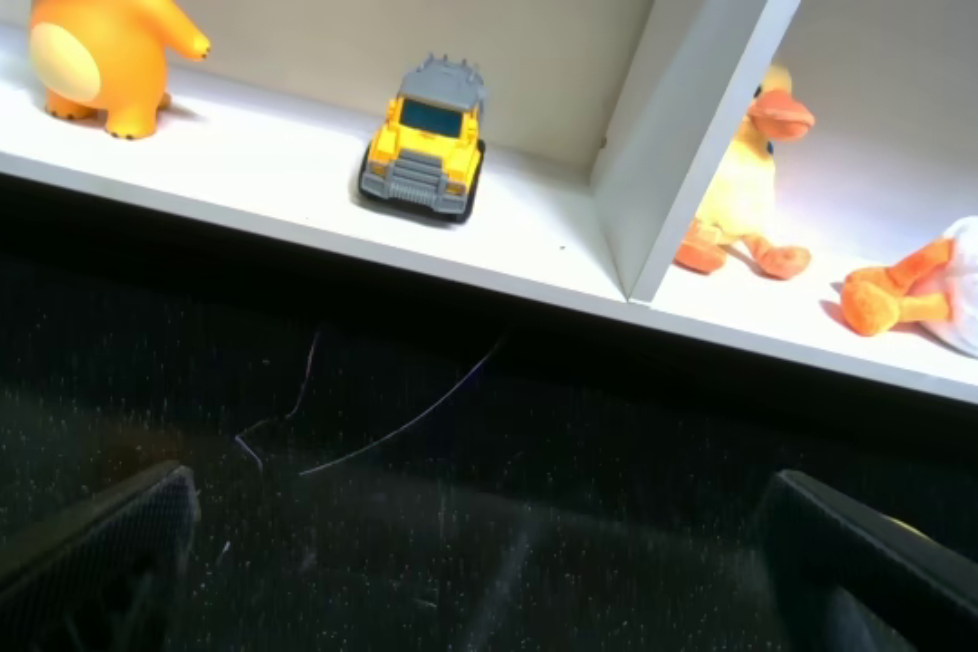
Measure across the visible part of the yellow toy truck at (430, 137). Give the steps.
Actual span ≈ 7.6 cm
Edges: (412, 203), (451, 61)
Span in pixels = √((451 − 412)² + (203 − 61)²) = 147 px
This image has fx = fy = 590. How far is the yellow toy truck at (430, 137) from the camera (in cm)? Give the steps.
Depth = focal length × actual span ÷ span in pixels = 590 × 7.6 ÷ 147 = 30.5 cm
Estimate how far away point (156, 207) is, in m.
0.291
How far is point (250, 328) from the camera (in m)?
0.365
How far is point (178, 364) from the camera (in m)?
0.326
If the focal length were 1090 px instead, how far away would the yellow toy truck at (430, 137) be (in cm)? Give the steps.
Depth = focal length × actual span ÷ span in pixels = 1090 × 7.6 ÷ 147 = 56.4 cm
